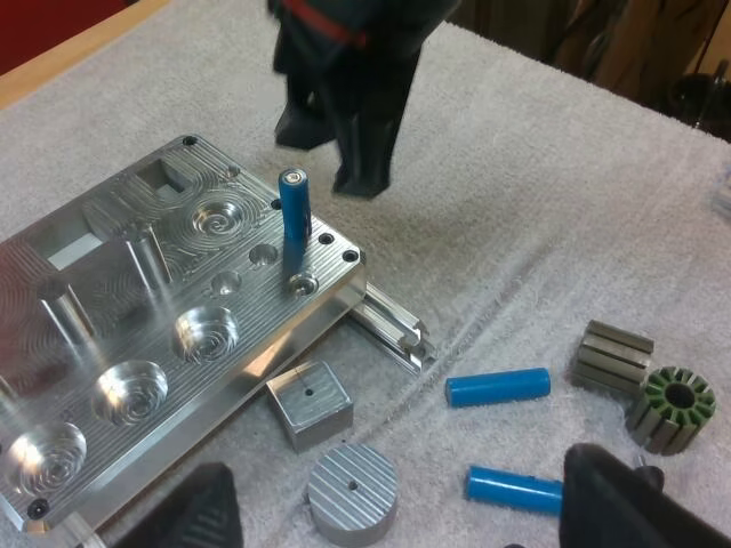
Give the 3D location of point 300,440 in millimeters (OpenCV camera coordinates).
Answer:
(-46, 91, 413)

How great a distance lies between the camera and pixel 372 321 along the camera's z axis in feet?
1.510

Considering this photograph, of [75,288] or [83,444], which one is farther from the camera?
[75,288]

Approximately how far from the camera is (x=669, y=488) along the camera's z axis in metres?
0.415

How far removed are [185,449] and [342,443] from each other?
3.64 inches

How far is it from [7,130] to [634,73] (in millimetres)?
1277

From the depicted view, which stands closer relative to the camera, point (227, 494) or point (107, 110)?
point (227, 494)

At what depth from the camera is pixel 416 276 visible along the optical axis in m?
0.511

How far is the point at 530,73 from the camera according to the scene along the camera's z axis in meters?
0.661

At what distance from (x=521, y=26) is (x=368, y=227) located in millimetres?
1135

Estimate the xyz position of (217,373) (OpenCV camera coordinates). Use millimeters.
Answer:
(-92, 49, 395)

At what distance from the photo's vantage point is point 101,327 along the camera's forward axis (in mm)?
412

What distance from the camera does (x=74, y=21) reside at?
2.350ft

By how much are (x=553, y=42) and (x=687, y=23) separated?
30.5cm

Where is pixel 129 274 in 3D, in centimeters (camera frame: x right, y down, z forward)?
(-15.6, -0.8, 43.6)

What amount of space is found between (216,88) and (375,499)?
426mm

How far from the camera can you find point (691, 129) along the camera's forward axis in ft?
2.009

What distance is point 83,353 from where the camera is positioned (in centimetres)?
40.2

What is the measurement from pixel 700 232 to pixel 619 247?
67 millimetres

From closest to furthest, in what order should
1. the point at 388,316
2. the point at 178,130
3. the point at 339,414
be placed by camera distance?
the point at 339,414 < the point at 388,316 < the point at 178,130

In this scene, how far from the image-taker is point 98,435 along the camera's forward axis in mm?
372

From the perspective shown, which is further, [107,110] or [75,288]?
[107,110]

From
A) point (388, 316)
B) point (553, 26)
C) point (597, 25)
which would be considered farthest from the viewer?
point (553, 26)
